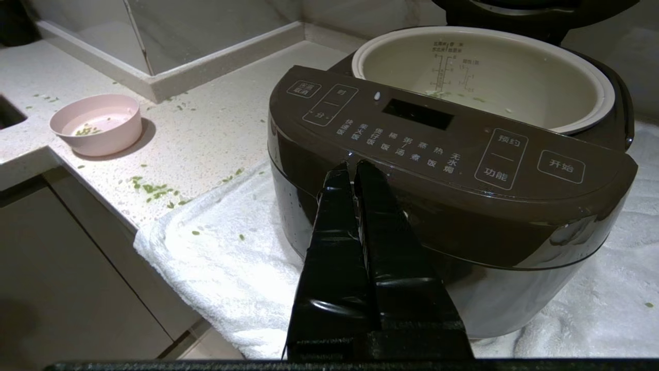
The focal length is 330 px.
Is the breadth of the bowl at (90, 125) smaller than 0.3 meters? Yes.
